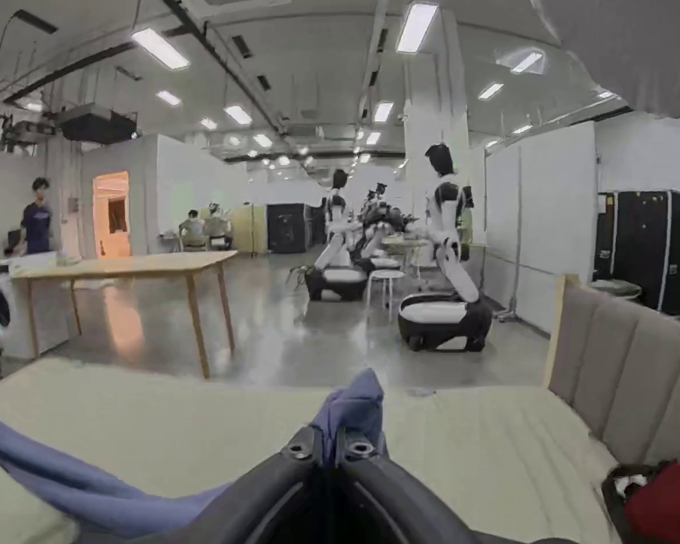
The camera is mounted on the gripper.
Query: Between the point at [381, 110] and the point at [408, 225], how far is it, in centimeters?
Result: 535.1
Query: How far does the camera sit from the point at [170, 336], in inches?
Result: 107.0
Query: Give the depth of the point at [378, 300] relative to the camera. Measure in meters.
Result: 3.827
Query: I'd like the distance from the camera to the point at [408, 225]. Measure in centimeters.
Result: 215.2
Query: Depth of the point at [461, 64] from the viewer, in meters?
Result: 5.021
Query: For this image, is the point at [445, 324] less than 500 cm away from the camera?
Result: yes
